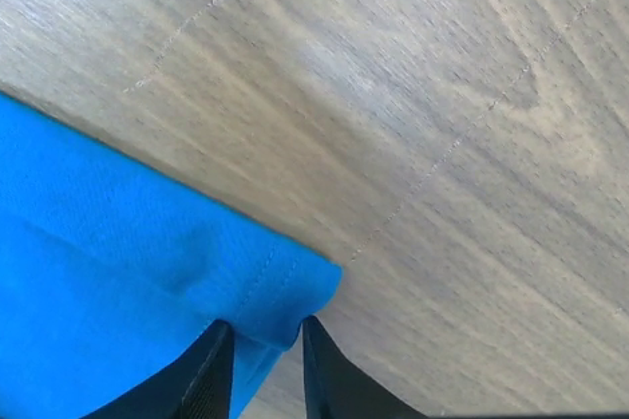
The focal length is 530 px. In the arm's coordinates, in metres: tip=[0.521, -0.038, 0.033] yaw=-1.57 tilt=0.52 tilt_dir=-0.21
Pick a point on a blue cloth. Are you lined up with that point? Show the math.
Blue cloth: pixel (36, 269)
Where the gripper would land: (264, 316)
Error right in the picture ≈ -0.063 m
Error up in the picture ≈ 0.017 m
Picture right, in the arm's axes = (cos(yaw), sin(yaw)) = (cos(-1.57), sin(-1.57)) = (0.001, -1.000)
Picture up, in the arm's axes = (-sin(yaw), cos(yaw)) = (1.000, 0.001)
Move = error right · picture right + error up · picture up = -0.063 · (0.001, -1.000) + 0.017 · (1.000, 0.001) = (0.017, 0.063) m
New position = tip + move = (0.521, -0.038) + (0.017, 0.063) = (0.538, 0.025) m
Length of the move = √(0.017² + 0.063²) = 0.065 m
Lined up (within 0.02 m)? 0.065 ≥ 0.02, so no
